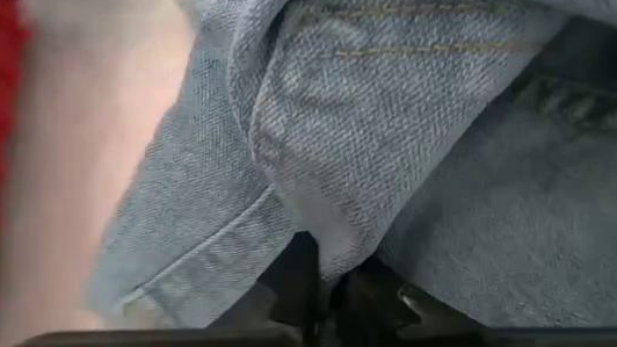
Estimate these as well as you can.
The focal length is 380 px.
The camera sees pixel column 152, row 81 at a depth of 25 cm.
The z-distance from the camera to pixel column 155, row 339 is 3 cm.
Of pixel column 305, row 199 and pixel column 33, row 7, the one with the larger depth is pixel column 33, row 7.
